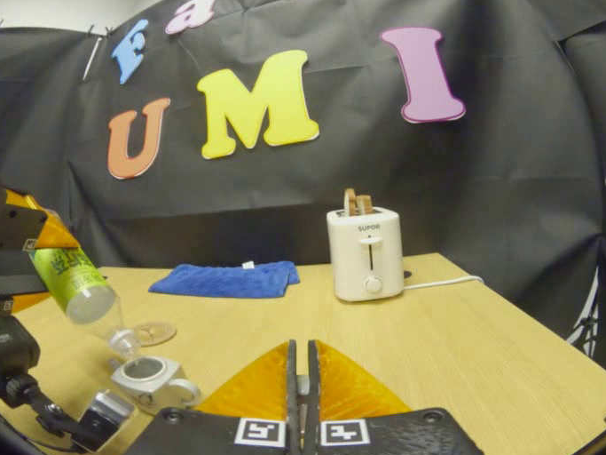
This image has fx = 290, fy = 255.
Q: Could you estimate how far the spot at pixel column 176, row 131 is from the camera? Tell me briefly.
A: Close to 0.791 m.
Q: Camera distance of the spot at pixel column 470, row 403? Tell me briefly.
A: I'd estimate 0.168 m.
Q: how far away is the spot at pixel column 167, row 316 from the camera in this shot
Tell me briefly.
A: Roughly 0.457 m from the viewpoint.
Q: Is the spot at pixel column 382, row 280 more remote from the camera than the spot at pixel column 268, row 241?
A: No.
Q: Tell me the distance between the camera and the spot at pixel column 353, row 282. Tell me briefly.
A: Roughly 0.463 m from the viewpoint.
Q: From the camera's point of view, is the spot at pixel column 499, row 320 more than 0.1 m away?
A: Yes.
